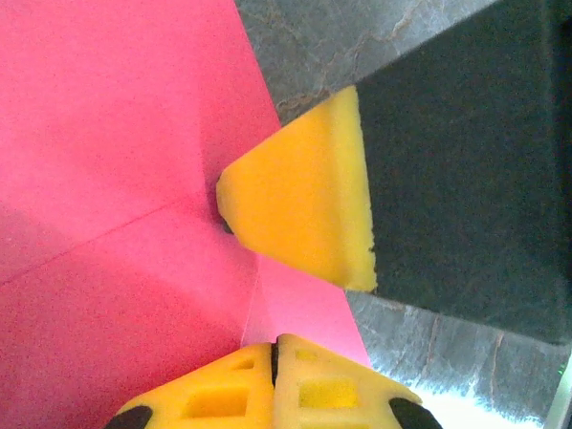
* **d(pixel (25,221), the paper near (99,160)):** 17 mm
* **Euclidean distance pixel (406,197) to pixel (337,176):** 12 mm
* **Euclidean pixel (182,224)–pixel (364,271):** 42 mm
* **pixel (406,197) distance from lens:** 61 mm
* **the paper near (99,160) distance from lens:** 73 mm
